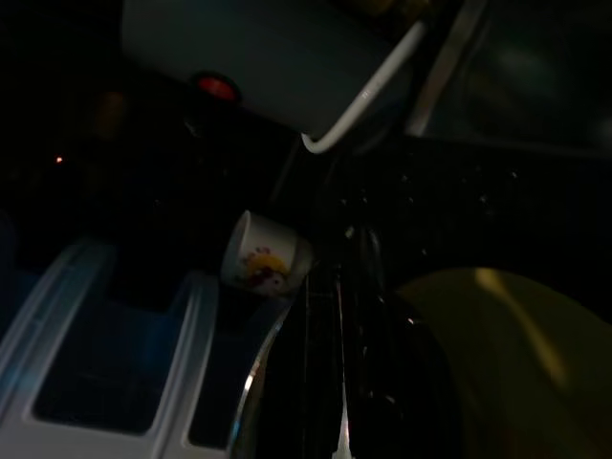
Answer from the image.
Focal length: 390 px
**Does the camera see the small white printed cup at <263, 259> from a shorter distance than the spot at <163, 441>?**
no

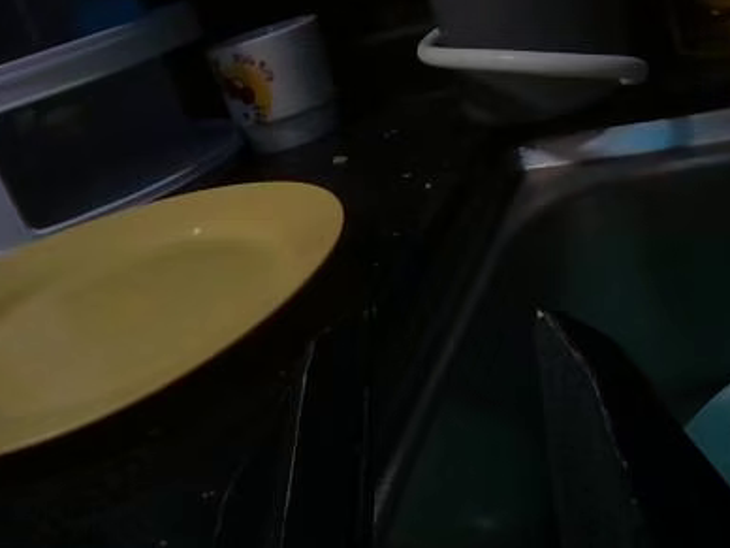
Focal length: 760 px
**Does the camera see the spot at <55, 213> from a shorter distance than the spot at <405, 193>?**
no

